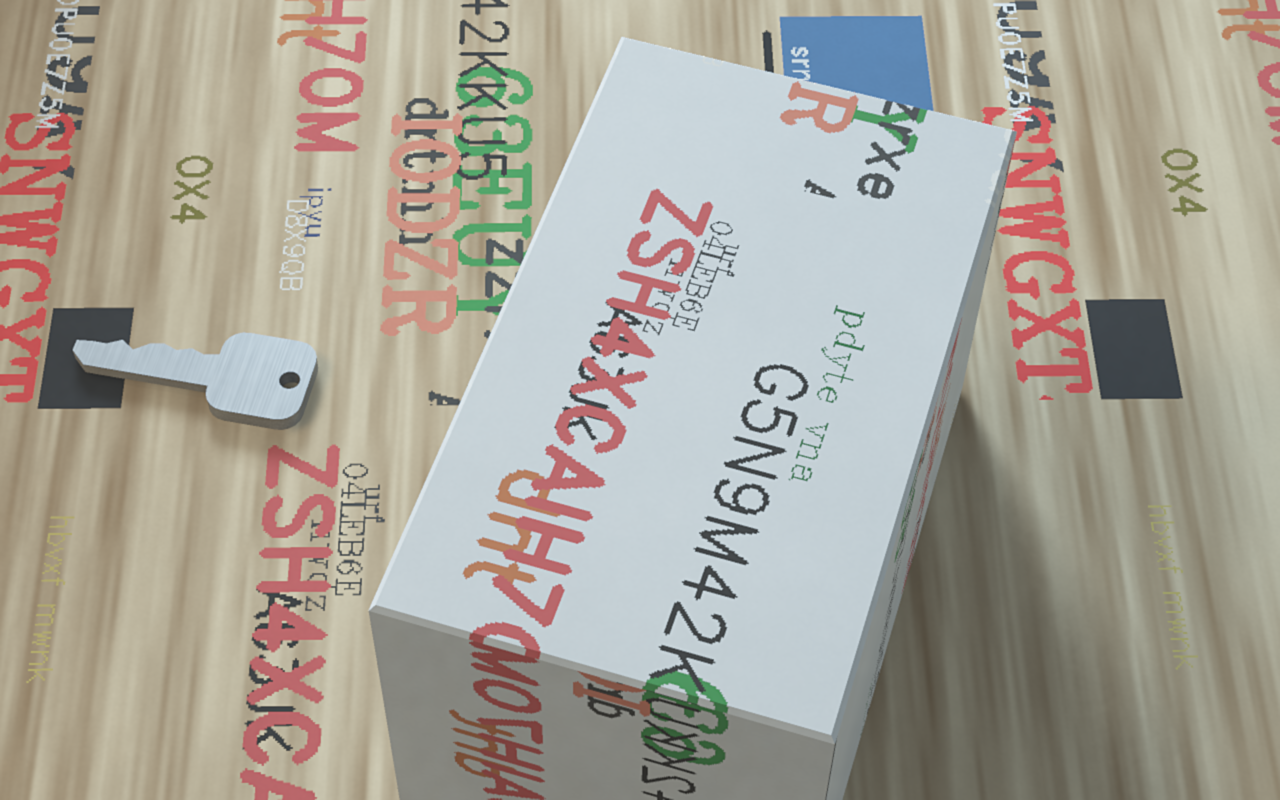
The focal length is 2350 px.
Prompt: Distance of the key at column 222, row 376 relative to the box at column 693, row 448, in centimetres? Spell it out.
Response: Thirteen centimetres

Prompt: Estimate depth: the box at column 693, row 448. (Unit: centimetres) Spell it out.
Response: Thirty-four centimetres

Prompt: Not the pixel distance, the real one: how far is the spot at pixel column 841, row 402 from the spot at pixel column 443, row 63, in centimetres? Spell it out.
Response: Seventeen centimetres

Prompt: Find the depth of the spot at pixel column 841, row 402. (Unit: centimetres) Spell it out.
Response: Thirty-five centimetres

